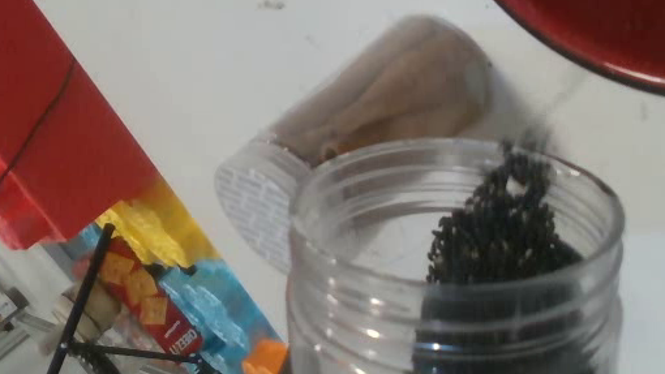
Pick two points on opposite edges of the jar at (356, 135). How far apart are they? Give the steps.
Real size ≈ 13.0 cm
Edges: (238, 229), (474, 42)
Apparent size = √((474 − 238)² + (229 − 42)²) = 301 px
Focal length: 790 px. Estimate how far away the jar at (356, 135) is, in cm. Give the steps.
Depth = focal length × real size ÷ apparent size = 790 × 13.0 ÷ 301 = 34.1 cm
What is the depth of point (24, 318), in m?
2.443
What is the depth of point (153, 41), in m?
0.549
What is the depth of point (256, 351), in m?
1.079
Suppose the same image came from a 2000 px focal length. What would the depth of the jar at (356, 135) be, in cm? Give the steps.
Depth = focal length × real size ÷ apparent size = 2000 × 13.0 ÷ 301 = 86.4 cm
